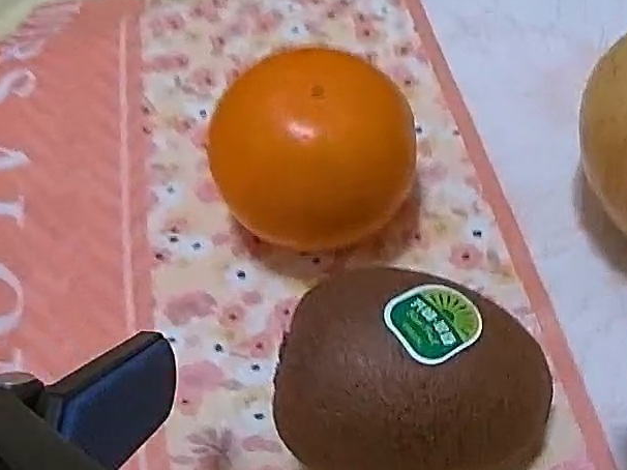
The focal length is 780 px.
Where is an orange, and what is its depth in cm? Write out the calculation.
Pixel: (309, 131)
Edges: (207, 149), (416, 149)
Size in pixels = 416 - 207 = 209 px
Actual size ~ 5.7 cm
Depth = focal length * actual size / size in pixels = 780 * 5.7 / 209 = 21.3 cm
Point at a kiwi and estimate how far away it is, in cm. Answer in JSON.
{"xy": [379, 421], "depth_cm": 15.5}
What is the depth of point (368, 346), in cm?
15.8
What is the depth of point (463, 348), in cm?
16.1
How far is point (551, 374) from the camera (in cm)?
19.7
